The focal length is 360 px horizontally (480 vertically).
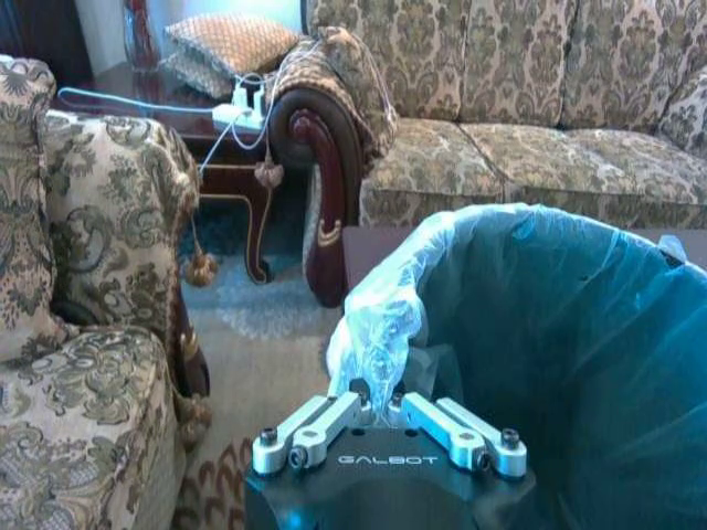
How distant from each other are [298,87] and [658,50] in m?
1.812

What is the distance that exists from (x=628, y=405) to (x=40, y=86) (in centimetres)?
93.9

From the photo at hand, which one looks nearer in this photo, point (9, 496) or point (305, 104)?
point (9, 496)

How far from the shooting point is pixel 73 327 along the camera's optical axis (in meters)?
0.674

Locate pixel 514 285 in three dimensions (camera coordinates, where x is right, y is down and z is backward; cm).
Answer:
(10.5, 0.9, -24.3)

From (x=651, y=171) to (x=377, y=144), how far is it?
113.8 centimetres

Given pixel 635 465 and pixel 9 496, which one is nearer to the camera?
pixel 635 465

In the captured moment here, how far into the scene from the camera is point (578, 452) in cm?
26.5

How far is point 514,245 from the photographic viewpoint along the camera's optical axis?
0.766 ft

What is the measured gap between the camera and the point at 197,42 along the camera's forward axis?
4.752 feet

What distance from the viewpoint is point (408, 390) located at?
17.8cm

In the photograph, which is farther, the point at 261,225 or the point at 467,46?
the point at 467,46

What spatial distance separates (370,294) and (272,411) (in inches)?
41.34

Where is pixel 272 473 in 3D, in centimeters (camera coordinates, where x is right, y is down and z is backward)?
(-2.8, 4.9, -11.5)

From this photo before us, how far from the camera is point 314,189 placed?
1353 millimetres

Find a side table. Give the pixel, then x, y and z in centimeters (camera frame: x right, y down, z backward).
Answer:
(238, 183), at (-45.3, -23.6, -134.2)

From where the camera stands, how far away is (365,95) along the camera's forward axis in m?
1.339

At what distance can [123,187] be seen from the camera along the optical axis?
2.312 ft
